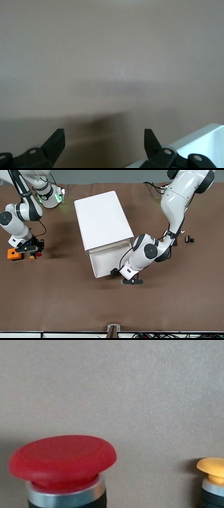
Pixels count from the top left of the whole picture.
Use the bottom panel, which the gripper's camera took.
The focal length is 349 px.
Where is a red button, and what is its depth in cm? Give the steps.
Pixel: (64, 461)
Endpoints: (9, 468), (115, 461)
Apparent size = sqrt((115 - 9)**2 + (468 - 461)**2) = 106 px
Actual size ~ 3.8 cm
Distance = focal length * actual size / apparent size = 349 * 3.8 / 106 = 12.5 cm
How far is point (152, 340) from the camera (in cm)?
21.4
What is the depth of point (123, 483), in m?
0.221
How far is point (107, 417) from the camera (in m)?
0.218
